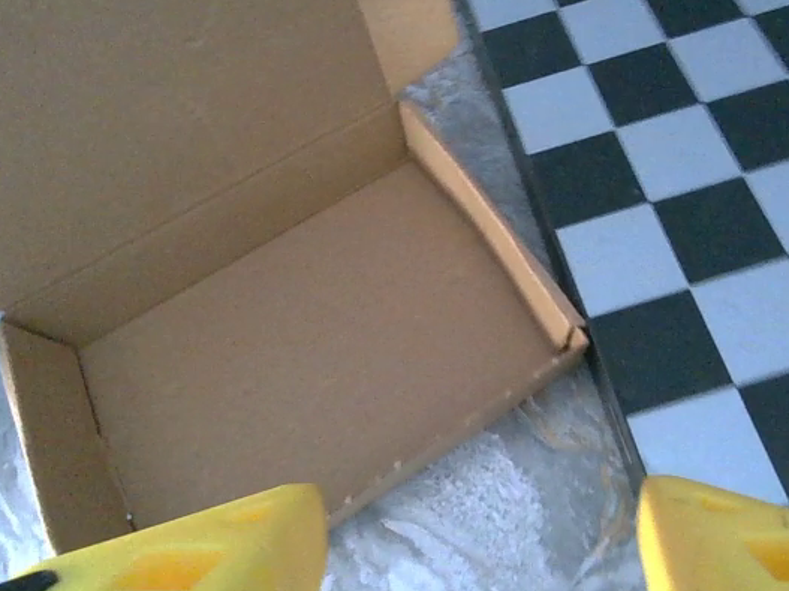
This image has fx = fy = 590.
1. how far to strafe and how far to raise or lower to aim at the checkered board at x=741, y=171
[cm]
Right 10.8 centimetres, up 1.4 centimetres.
2. does the box at x=259, y=288 fall within 9 centimetres of gripper tips
Reply YES or NO.
NO.
3. How much more forward travel do the fingers need to be level with the checkered board at x=741, y=171? [cm]
16.5 centimetres.
